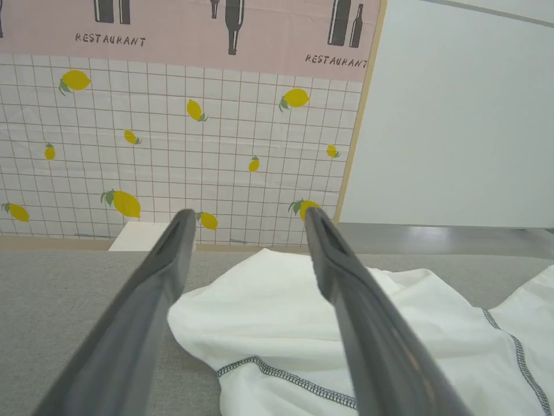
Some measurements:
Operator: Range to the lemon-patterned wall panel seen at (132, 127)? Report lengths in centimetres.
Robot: approximately 74.4 centimetres
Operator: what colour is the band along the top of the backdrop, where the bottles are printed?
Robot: Pale pink
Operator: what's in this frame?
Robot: A wrist-camera view of two dark gripper fingers over a white fabric item with dark stitching on a grey surface, with a lemon-print grid backdrop and a plain pale panel behind.
